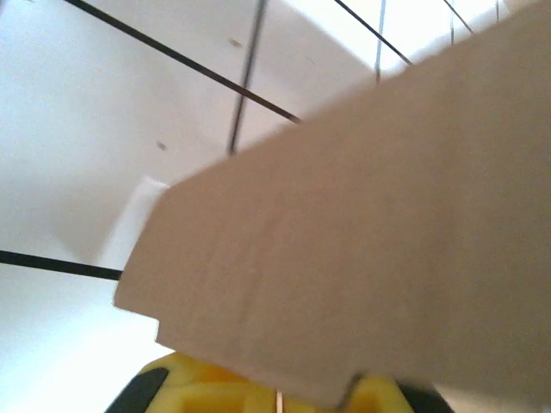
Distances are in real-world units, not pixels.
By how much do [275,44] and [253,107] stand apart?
0.044 metres

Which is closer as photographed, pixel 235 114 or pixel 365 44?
pixel 235 114

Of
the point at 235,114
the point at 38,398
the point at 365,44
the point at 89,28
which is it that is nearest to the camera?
the point at 38,398

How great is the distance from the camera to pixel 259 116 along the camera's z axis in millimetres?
179

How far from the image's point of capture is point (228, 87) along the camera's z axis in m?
0.170

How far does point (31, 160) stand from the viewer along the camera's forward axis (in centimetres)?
11.8

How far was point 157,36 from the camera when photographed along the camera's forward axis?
15.1cm

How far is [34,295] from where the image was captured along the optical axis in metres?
0.115

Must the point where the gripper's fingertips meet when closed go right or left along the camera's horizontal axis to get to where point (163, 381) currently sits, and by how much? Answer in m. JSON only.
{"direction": "left", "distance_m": 0.021}

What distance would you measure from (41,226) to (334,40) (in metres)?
0.197

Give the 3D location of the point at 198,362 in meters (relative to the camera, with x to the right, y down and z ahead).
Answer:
(-0.016, 0.032, 0.070)

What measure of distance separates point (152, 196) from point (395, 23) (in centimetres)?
24.0

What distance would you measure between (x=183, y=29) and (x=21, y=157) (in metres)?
0.091

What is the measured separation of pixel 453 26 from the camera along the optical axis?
328 millimetres

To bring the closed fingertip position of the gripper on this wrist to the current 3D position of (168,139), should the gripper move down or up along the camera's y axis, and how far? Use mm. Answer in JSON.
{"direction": "up", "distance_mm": 64}

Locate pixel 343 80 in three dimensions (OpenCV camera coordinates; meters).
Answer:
(0.046, -0.084, 0.223)

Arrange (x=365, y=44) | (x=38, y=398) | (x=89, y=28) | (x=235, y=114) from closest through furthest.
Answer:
(x=38, y=398), (x=89, y=28), (x=235, y=114), (x=365, y=44)

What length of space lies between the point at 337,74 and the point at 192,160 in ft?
0.395

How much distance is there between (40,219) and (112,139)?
40 millimetres

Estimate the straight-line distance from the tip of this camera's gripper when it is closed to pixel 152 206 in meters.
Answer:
0.078

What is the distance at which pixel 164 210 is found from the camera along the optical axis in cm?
13.7

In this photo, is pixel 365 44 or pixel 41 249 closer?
pixel 41 249

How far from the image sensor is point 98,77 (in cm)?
13.4

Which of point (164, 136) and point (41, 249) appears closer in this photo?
point (41, 249)

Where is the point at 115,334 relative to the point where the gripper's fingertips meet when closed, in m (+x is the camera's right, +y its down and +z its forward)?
(-0.061, 0.013, 0.034)

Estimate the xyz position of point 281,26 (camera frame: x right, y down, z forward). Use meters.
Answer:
(0.004, -0.105, 0.195)

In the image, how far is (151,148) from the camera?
0.144 metres
